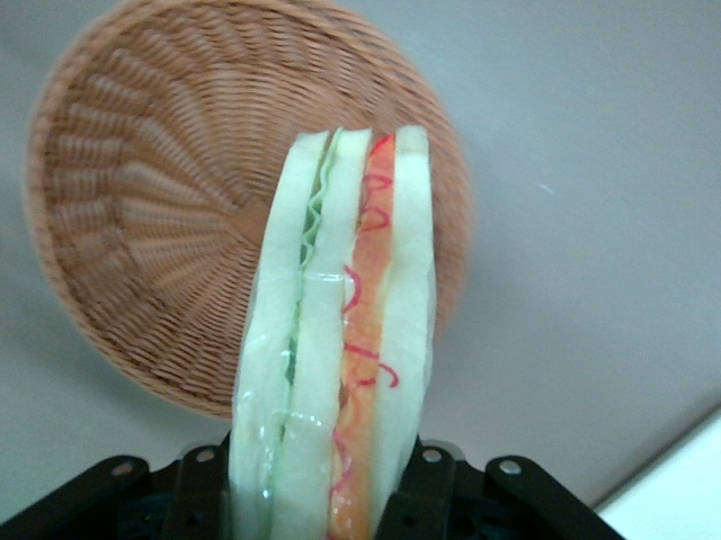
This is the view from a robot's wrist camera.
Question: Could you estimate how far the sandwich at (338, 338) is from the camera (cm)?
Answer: 11.8cm

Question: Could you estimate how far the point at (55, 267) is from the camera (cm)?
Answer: 30.4cm

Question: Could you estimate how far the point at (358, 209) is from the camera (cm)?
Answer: 13.9cm

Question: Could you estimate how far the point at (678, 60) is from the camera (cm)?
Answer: 28.8cm

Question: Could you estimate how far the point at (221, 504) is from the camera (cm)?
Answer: 9.1cm

